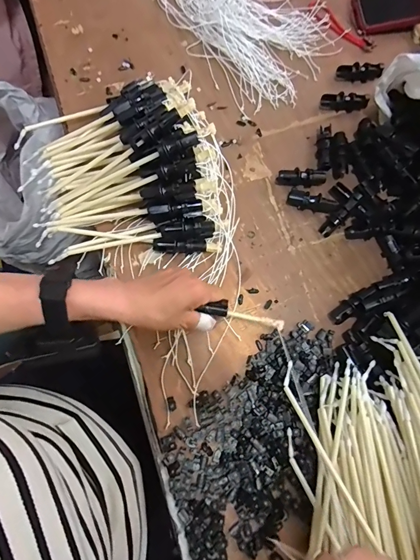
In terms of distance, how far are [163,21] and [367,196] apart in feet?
1.361

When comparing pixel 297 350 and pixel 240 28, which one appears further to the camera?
pixel 240 28

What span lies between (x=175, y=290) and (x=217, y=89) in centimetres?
34.4

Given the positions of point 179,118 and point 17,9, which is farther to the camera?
point 17,9

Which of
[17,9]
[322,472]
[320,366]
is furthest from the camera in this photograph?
[17,9]

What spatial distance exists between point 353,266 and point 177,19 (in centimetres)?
46.3

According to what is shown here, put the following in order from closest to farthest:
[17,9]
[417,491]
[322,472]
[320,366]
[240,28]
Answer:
1. [417,491]
2. [322,472]
3. [320,366]
4. [240,28]
5. [17,9]

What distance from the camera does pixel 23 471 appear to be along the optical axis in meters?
0.224

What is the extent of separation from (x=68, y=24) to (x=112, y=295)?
0.470 metres

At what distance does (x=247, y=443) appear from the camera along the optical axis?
389 mm

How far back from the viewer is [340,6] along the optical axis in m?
0.568

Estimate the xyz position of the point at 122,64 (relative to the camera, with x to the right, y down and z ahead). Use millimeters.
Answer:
(-130, -323, 514)

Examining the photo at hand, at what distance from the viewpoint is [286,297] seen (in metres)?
0.444

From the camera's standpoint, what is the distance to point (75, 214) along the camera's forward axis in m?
0.428

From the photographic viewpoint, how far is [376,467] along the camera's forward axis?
1.168 feet

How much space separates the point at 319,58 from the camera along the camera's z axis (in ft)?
1.748

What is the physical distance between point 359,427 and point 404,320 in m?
0.134

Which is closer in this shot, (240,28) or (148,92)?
(148,92)

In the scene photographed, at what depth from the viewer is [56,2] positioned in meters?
0.534

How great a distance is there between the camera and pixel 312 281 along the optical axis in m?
0.456

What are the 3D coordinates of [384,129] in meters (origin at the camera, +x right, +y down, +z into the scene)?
(0.238, -0.205, 0.471)

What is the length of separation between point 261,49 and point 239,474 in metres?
0.587

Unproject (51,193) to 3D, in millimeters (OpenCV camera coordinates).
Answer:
(-205, -112, 445)
